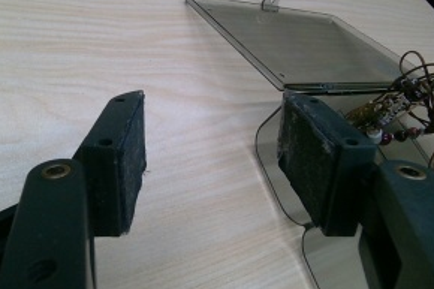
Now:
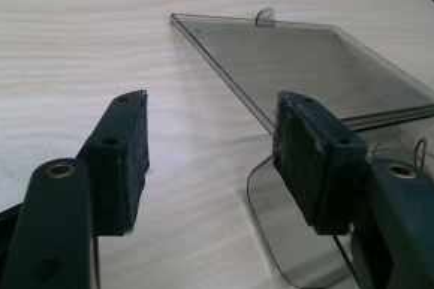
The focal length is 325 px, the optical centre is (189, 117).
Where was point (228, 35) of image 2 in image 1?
[236, 16]
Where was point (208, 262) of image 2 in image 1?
[222, 201]
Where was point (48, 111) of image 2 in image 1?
[80, 66]
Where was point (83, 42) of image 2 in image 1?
[108, 12]
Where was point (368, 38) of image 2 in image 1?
[365, 28]
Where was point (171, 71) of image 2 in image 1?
[186, 42]
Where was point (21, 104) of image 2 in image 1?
[57, 58]
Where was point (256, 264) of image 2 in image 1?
[264, 206]
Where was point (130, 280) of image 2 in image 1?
[155, 208]
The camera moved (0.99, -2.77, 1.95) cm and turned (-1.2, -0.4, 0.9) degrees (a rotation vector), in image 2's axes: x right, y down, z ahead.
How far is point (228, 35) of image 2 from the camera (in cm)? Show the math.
Same point in image 1: (236, 16)
Lens distortion: small
Without the rotation = (236, 16) rotated by (1.2, 0.4, -0.9) degrees = (237, 8)
Disparity in y = 8 − 35 = -27 px
Pixels from centre = 8 − 117 = -109 px
Depth = (focal length × move down − pixels from centre × move ahead) / disparity = (325 × (-2.77) − (-109) × 1.95) / (-27) = (-900.25 − (-212.55)) / (-27) = -687.7 / (-27) = 25.5 cm
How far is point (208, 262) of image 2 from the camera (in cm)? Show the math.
Same point in image 1: (222, 201)
Lens distortion: small
Without the rotation = (222, 201) rotated by (1.2, 0.4, -0.9) degrees = (225, 193)
Disparity in y = 193 − 262 = -69 px
Pixels from centre = 193 − 117 = 76 px
Depth = (focal length × move down − pixels from centre × move ahead) / disparity = (325 × (-2.77) − 76 × 1.95) / (-69) = (-900.25 − 148.2) / (-69) = -1048.45 / (-69) = 15.2 cm
